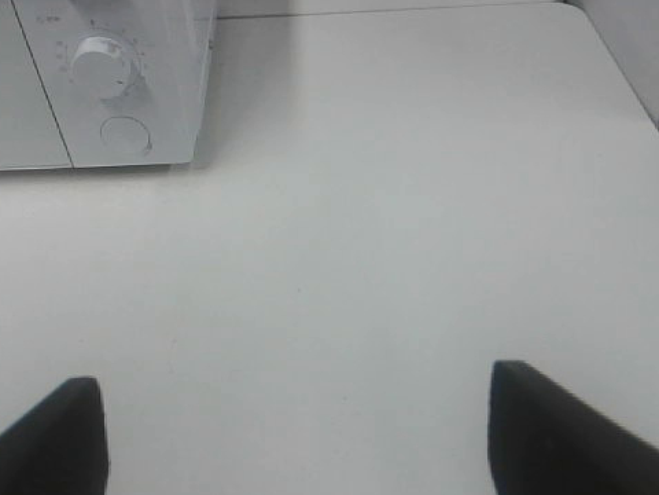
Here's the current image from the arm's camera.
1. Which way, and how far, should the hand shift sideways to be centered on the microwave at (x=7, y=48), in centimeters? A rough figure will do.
left: 17
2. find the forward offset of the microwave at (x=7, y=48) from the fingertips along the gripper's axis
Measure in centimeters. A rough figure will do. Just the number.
37
